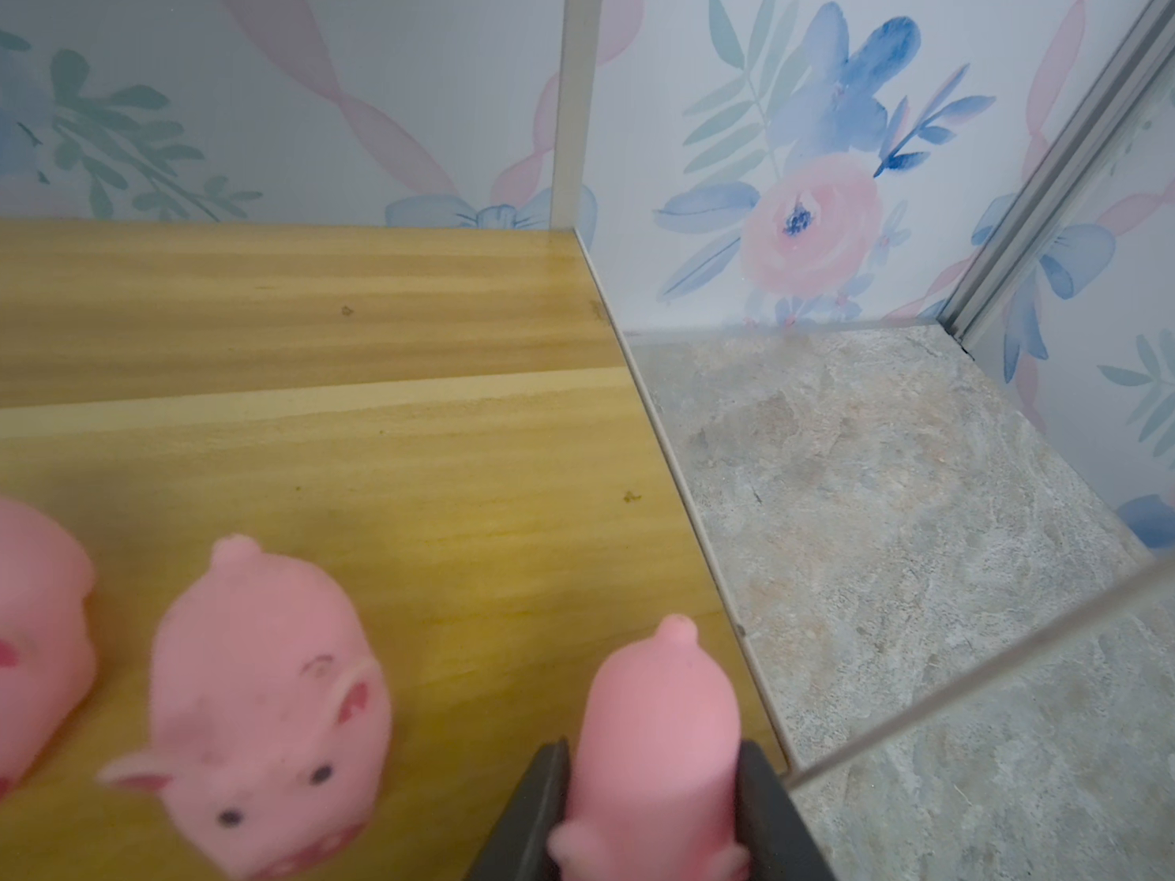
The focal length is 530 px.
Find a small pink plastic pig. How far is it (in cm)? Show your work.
Location: (261, 762)
Opposite edges: (151, 671), (382, 767)
Size in pixels = √((382 - 151)² + (767 - 671)²) = 250 px
Actual size ≈ 3.8 cm
Depth = focal length × actual size / size in pixels = 530 × 3.8 / 250 = 8.1 cm
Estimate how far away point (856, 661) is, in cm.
31.2
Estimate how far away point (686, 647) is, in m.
0.093
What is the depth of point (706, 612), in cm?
12.9
